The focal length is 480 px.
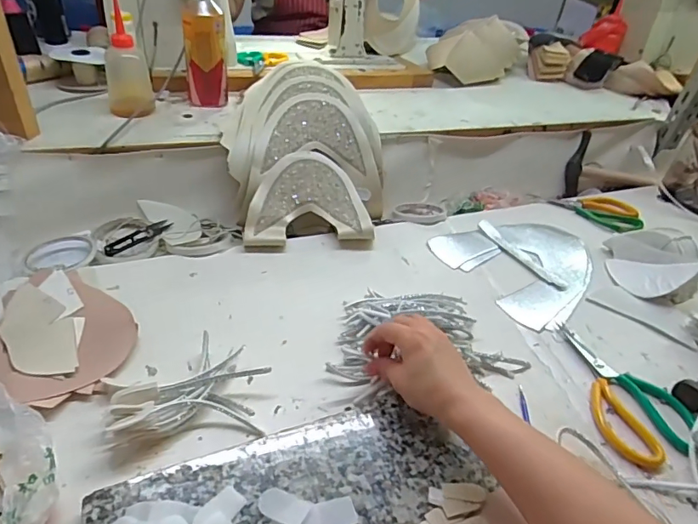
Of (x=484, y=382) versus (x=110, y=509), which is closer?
(x=110, y=509)

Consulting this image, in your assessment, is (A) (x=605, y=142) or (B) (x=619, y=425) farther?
(A) (x=605, y=142)

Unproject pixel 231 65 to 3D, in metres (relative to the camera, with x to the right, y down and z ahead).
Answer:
(-0.221, -0.370, 0.903)

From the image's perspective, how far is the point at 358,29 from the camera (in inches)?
39.31

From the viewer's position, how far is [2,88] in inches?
24.22

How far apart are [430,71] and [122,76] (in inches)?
24.33

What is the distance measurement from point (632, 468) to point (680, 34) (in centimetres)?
116.2

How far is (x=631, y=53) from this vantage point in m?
1.210

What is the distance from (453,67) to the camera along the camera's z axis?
0.967 m

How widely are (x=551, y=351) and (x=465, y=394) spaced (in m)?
0.244

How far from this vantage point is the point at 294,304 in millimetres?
614

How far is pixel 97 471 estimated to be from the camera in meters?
0.435

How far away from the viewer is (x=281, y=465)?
0.429 m

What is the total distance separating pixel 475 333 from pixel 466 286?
8.6cm

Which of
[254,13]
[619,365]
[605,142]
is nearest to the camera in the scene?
[619,365]

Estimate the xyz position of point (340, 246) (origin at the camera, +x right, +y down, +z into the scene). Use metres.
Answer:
(-0.013, -0.024, 0.722)

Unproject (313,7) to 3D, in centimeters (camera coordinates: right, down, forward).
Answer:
(-8.9, -63.2, 119.0)

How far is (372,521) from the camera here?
1.321ft

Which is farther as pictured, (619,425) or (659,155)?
(659,155)

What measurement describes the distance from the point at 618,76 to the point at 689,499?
0.935 m

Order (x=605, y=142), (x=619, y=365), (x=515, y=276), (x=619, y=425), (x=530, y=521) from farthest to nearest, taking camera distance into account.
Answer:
1. (x=605, y=142)
2. (x=515, y=276)
3. (x=619, y=365)
4. (x=619, y=425)
5. (x=530, y=521)

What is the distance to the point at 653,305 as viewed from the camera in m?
0.681

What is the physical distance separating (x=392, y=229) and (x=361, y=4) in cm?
51.4
